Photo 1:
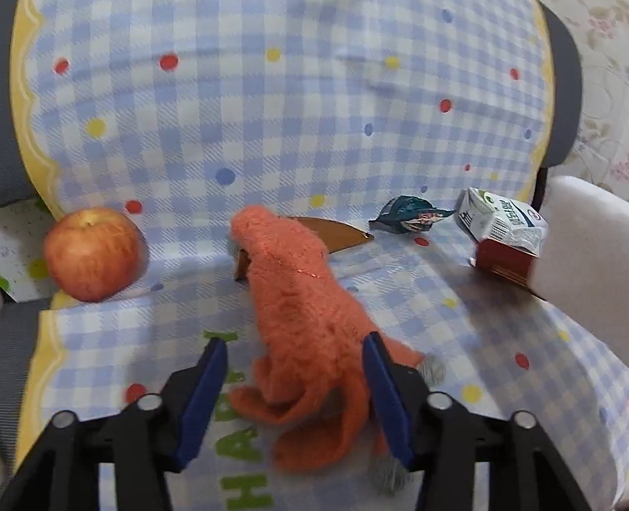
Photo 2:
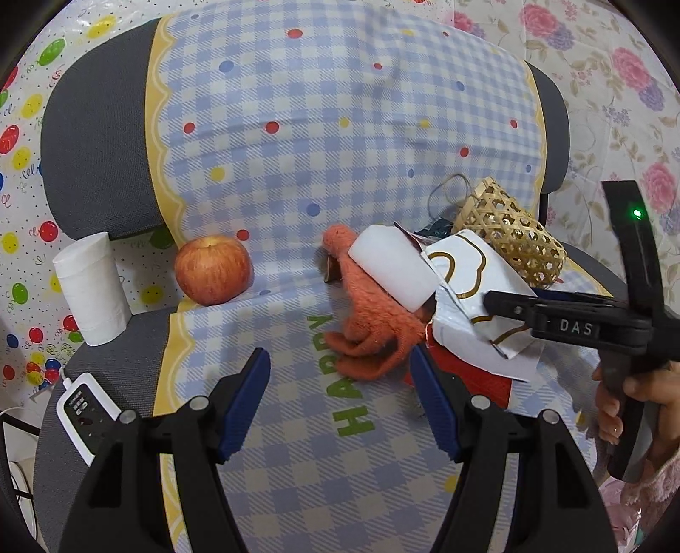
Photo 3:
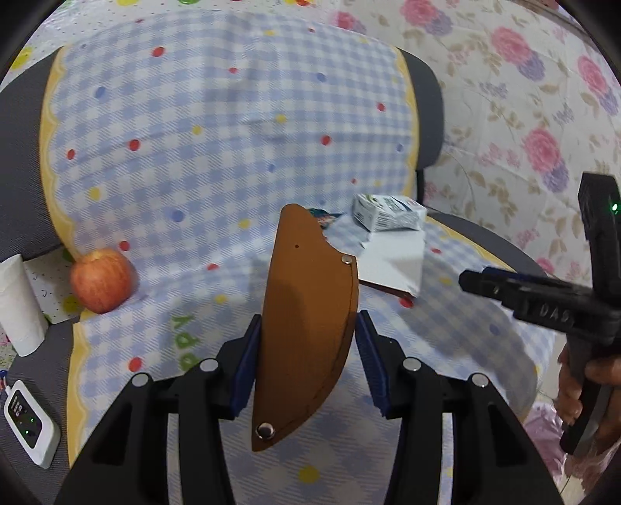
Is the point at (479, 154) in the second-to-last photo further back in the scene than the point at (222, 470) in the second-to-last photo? Yes.
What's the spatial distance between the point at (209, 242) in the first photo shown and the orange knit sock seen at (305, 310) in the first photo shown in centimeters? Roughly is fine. 15 cm.
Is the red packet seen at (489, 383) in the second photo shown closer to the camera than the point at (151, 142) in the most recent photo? Yes.
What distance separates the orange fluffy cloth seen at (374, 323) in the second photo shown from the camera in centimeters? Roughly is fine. 16 cm.
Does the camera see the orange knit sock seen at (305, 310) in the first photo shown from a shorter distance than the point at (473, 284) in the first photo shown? Yes.
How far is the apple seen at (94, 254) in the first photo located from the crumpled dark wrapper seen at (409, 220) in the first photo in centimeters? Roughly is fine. 26 cm.
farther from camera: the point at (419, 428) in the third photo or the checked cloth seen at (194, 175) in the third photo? The checked cloth seen at (194, 175) in the third photo.
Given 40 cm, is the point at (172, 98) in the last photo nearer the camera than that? Yes.
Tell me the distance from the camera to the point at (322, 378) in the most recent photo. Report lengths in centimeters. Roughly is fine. 10 cm.
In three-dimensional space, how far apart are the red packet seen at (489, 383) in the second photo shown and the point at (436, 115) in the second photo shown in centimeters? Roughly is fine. 30 cm.
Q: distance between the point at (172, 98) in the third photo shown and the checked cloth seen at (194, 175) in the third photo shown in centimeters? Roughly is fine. 10 cm.
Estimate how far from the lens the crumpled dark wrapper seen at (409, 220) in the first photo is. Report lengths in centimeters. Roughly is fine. 28 cm.
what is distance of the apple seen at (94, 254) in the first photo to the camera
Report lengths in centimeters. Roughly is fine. 17 cm.
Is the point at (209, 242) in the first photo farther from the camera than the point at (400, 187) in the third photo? No.
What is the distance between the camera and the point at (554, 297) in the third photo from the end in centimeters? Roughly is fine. 14 cm.
